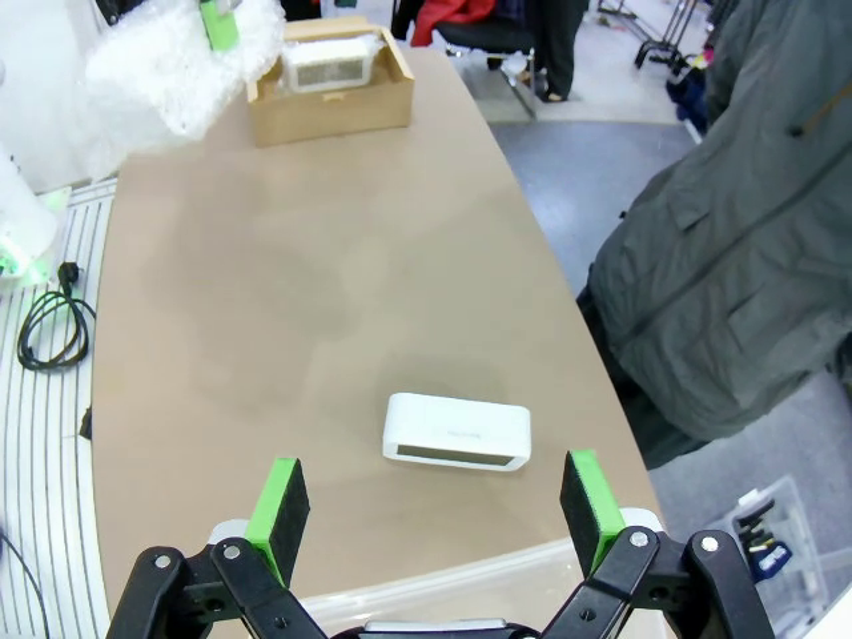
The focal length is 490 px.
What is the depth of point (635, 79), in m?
2.602
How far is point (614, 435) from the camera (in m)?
0.509
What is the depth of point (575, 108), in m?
2.316
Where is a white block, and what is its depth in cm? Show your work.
Location: (457, 431)
Edges: (385, 424), (530, 441)
Apparent size = sqrt((530 - 385)^2 + (441 - 424)^2) = 146 px
True size ≈ 13.3 cm
Distance from the camera = focal length * true size / apparent size = 490 * 13.3 / 146 = 44.6 cm
